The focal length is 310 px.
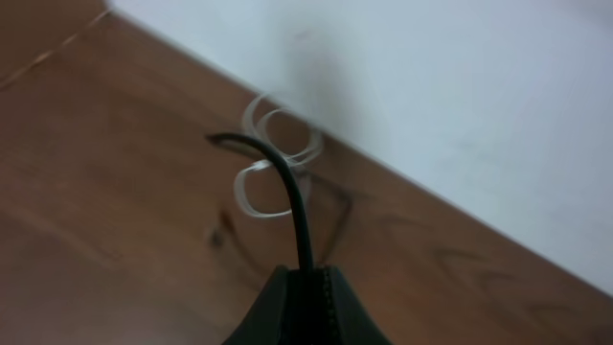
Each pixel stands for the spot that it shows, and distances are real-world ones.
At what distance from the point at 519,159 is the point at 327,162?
0.29 m

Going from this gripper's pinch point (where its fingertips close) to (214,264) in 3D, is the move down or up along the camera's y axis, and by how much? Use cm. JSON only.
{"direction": "down", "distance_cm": 9.6}

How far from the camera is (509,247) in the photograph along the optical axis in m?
0.59

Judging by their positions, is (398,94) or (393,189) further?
(393,189)

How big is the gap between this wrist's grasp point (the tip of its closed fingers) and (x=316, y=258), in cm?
40.2

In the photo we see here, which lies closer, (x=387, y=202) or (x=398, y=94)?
(x=398, y=94)

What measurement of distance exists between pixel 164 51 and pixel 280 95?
228 mm

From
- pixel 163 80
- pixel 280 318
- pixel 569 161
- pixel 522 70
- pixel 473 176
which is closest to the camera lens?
pixel 280 318

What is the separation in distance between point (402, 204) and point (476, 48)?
297 millimetres

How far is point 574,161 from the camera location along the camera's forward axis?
0.40 m

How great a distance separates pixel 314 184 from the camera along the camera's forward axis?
533mm

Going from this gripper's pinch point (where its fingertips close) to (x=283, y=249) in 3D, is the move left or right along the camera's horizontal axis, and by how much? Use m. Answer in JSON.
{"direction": "left", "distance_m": 0.037}

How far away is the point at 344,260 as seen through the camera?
0.49 metres

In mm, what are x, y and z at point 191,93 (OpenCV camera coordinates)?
(-204, -138, 540)

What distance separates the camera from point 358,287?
0.48 metres

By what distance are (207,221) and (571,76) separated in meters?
0.48

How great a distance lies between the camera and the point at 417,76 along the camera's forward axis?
0.40 metres

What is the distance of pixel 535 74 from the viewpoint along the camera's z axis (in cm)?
33.4

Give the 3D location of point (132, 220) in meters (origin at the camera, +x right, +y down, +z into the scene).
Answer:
(-0.249, 0.068, 0.437)

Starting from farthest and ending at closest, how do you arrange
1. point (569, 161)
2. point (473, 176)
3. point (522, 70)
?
point (473, 176) > point (569, 161) > point (522, 70)

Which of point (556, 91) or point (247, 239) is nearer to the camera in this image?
point (556, 91)

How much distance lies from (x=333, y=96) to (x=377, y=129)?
0.296 ft

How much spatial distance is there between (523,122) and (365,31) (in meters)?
0.23

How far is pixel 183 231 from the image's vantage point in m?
0.45

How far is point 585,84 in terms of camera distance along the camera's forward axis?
1.054 feet

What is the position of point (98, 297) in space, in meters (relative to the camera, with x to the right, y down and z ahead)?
(-0.268, 0.159, 0.392)

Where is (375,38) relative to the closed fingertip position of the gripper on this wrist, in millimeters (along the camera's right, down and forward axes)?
(83, -198, 284)
